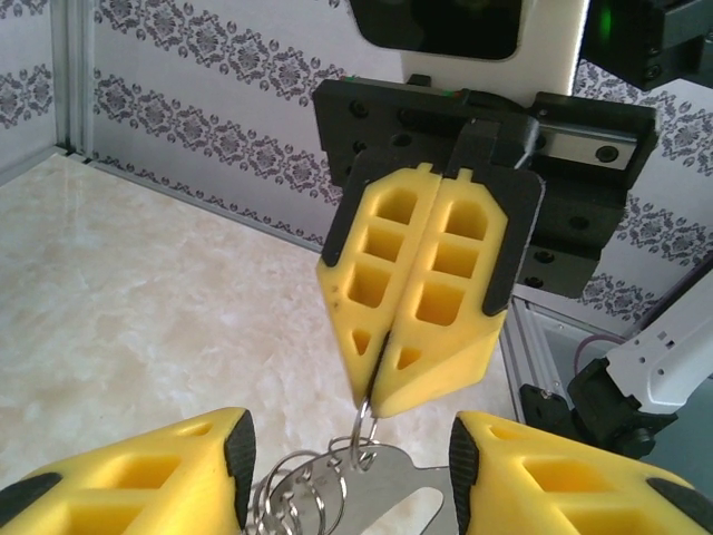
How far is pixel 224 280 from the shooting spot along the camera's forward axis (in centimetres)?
55.4

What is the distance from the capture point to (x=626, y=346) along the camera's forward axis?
0.442m

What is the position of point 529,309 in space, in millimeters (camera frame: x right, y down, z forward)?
(314, 66, 759)

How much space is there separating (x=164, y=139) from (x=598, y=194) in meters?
0.688

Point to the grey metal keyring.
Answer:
[355,482]

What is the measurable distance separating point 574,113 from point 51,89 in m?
0.729

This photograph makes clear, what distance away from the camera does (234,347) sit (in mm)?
481

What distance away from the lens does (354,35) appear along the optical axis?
0.569 m

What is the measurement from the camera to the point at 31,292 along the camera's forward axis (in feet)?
1.445

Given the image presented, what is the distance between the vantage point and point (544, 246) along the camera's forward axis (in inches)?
5.91

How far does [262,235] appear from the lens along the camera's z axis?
2.130 ft

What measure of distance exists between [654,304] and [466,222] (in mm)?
811

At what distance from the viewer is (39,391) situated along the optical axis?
37.2cm

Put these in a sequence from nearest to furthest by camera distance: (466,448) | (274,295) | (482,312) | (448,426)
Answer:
1. (466,448)
2. (482,312)
3. (448,426)
4. (274,295)

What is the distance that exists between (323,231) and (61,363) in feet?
1.447

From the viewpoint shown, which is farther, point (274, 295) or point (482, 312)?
point (274, 295)

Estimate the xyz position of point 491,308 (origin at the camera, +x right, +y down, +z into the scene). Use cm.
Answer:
(3.5, 0.9, 10.6)

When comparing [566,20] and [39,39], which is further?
[39,39]
